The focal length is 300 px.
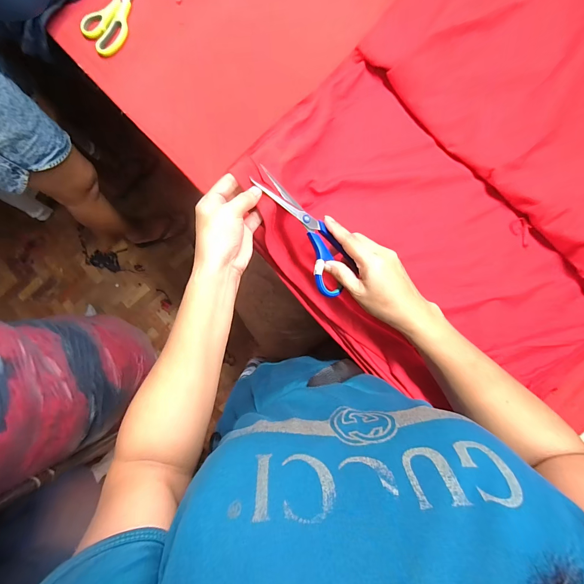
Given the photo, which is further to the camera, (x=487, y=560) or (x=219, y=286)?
(x=219, y=286)

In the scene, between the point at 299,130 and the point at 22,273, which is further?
the point at 22,273

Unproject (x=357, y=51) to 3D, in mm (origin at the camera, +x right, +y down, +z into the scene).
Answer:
(91, -340, 430)

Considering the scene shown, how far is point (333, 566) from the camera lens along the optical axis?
15.3 cm

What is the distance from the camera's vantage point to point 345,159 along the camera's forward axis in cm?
43.0

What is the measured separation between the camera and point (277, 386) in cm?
37.1

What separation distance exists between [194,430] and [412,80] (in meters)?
0.509

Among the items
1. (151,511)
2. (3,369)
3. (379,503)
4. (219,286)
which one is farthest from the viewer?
(3,369)

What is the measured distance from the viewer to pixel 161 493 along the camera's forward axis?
23.3cm

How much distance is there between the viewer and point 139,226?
55.38 inches

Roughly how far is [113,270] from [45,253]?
0.360 m

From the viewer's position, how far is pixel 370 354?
0.414m

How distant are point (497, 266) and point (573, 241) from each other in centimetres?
7.8

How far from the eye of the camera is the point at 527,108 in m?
0.381

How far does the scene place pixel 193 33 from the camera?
48.9cm

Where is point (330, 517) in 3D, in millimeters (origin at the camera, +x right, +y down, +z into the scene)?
(21, 128, 174)

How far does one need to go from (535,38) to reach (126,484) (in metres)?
0.630

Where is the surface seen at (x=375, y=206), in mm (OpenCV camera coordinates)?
(121, -126, 452)

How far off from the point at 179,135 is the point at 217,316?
1.139 feet

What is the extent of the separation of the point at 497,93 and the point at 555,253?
213 mm

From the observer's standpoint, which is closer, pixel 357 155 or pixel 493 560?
pixel 493 560

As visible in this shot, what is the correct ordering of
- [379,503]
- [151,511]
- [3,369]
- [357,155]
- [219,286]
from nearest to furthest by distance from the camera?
[379,503]
[151,511]
[219,286]
[357,155]
[3,369]

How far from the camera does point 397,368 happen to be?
40.2 cm
